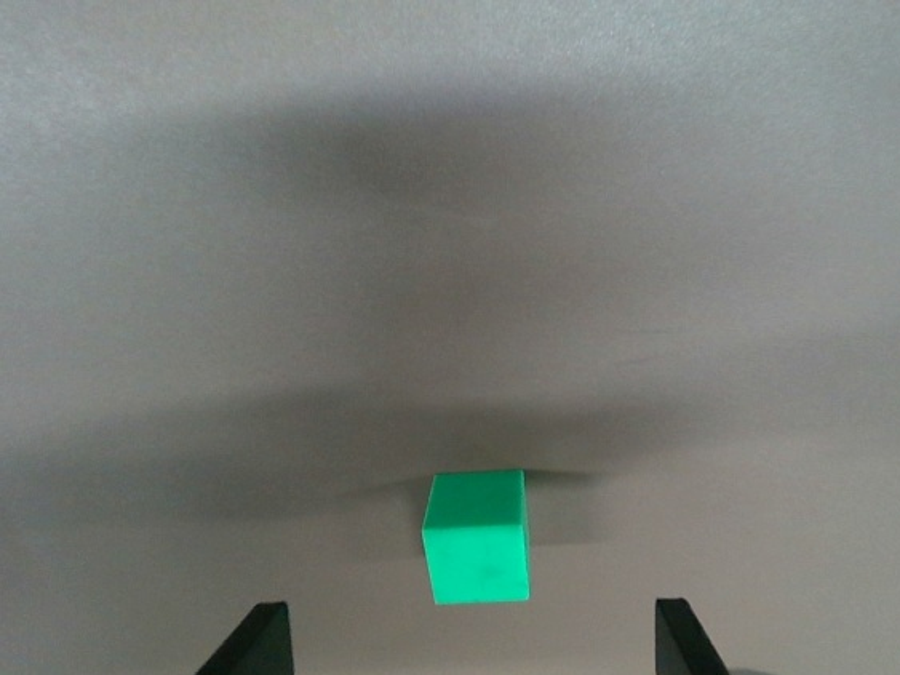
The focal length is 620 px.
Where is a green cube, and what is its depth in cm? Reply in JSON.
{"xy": [473, 536], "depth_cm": 21.2}
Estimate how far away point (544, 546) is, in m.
0.26
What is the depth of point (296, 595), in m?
0.28
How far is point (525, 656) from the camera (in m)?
0.29
